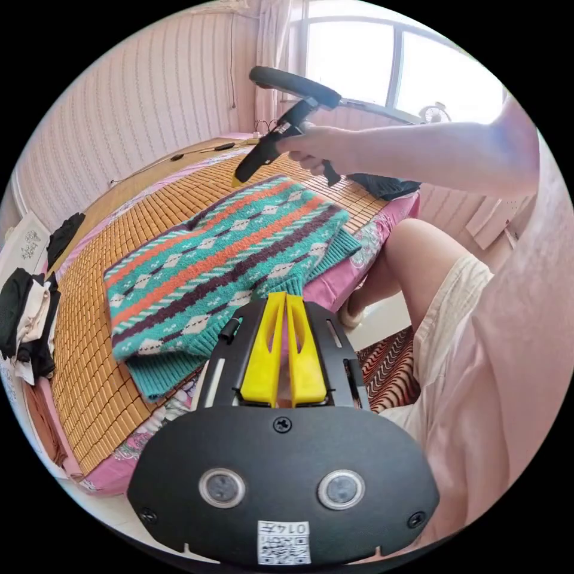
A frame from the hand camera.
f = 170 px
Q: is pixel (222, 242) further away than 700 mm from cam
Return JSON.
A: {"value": false}
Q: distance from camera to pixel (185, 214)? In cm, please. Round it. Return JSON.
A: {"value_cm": 46}
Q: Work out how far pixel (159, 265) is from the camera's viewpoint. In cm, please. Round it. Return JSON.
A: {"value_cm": 30}
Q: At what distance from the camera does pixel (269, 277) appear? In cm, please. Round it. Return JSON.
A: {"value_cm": 28}
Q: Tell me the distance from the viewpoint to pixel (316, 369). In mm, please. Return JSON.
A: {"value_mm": 71}
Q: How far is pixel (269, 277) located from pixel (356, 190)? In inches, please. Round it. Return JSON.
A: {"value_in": 21}
